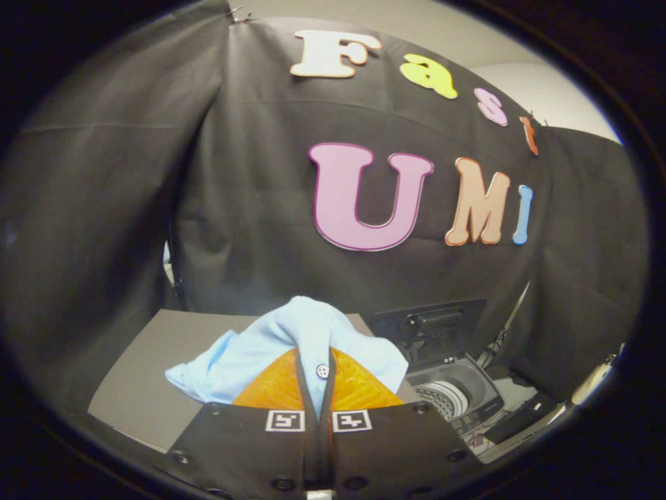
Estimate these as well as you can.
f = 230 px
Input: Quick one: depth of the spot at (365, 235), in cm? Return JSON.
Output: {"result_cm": 58.3}
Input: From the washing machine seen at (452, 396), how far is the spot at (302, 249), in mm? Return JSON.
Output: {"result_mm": 655}
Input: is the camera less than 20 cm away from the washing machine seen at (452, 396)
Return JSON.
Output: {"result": false}
